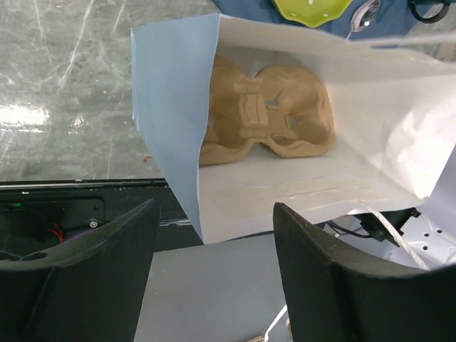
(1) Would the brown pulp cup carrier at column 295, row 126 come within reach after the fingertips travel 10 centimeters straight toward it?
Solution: nope
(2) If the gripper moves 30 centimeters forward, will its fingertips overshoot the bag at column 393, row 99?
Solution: yep
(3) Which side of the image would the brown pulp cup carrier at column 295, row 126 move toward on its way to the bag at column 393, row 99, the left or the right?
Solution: right
